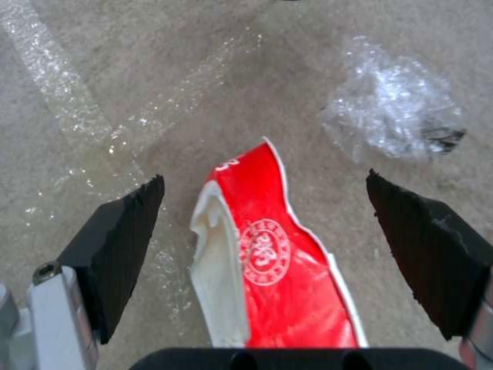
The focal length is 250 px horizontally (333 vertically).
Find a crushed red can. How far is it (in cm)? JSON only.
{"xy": [269, 284], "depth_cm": 17.7}
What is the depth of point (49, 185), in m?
0.243
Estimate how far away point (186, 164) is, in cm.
25.6
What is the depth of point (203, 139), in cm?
26.9
